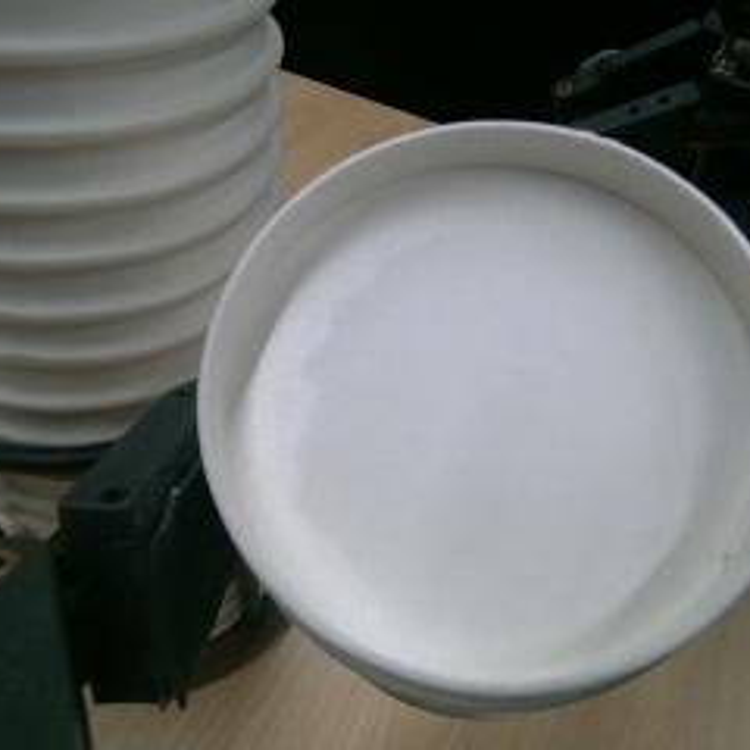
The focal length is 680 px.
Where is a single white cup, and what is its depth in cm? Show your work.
Pixel: (501, 407)
Endpoints: (338, 164), (664, 653)
Size in pixels = √((664 − 338)² + (653 − 164)²) = 588 px
True size ≈ 6.5 cm
Depth = focal length × true size / size in pixels = 680 × 6.5 / 588 = 7.5 cm
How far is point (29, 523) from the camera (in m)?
0.177
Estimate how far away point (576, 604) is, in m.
0.073
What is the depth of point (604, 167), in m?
0.083
